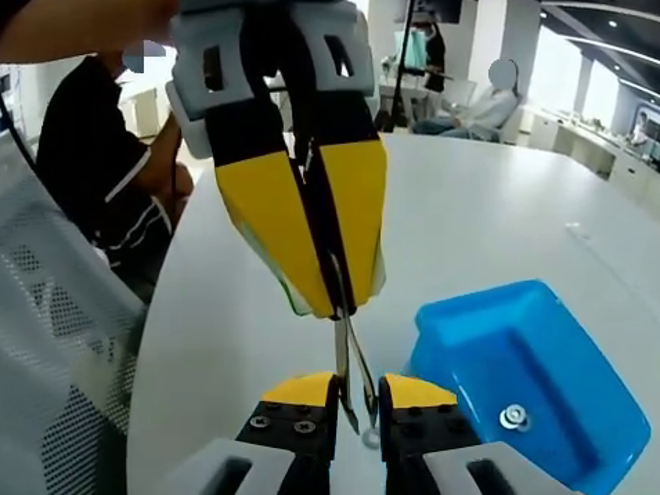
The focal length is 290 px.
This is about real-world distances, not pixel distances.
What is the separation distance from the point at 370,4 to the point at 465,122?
2.578 metres

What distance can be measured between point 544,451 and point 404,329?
0.150 meters

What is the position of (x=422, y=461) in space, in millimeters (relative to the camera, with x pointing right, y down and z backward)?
(19, 49, -51)

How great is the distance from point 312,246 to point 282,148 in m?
0.029

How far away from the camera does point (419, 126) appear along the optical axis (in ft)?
6.702

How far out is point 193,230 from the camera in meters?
0.322

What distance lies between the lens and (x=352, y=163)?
8.1 cm

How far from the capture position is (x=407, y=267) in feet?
0.929

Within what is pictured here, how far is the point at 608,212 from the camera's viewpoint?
0.438 meters

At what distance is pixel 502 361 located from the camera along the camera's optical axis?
18.8cm

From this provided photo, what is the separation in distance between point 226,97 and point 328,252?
58 mm

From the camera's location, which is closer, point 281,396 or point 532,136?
point 281,396

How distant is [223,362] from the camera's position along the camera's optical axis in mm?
191

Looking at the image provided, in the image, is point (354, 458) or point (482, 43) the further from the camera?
point (482, 43)

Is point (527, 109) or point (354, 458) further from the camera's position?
point (527, 109)

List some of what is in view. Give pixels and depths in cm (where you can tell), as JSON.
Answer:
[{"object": "container", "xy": [469, 349], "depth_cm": 19.9}, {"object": "seated person", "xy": [108, 167]}, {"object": "mesh chair", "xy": [40, 361]}]

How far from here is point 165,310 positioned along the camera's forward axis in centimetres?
22.4

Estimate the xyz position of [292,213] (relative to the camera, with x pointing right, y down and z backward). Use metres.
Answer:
(-0.010, -0.009, -0.076)
